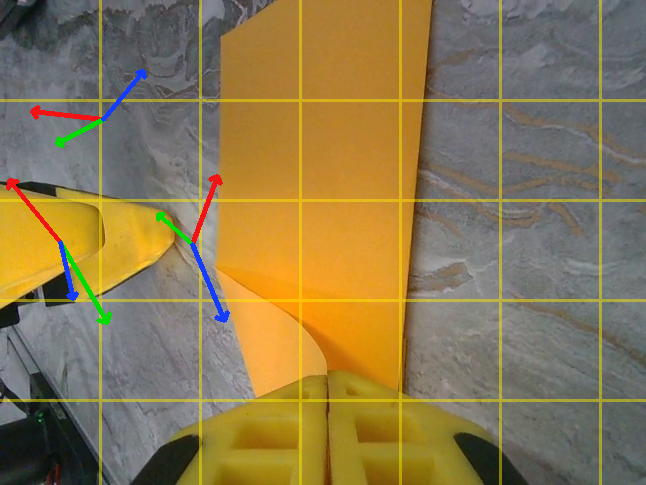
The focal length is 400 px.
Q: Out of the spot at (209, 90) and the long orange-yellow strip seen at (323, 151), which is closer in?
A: The long orange-yellow strip seen at (323, 151)
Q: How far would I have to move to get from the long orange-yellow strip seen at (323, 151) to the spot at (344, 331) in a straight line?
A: 5.7 cm
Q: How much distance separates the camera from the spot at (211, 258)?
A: 17.7 cm
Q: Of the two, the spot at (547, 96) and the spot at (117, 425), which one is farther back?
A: The spot at (117, 425)
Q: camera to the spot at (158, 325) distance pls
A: 22.0 cm
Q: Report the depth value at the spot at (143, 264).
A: 19.3 cm
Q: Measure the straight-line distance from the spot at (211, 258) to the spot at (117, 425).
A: 18.5 cm
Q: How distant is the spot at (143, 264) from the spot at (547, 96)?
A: 18.1 cm
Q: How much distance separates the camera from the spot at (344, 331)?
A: 12.1 cm
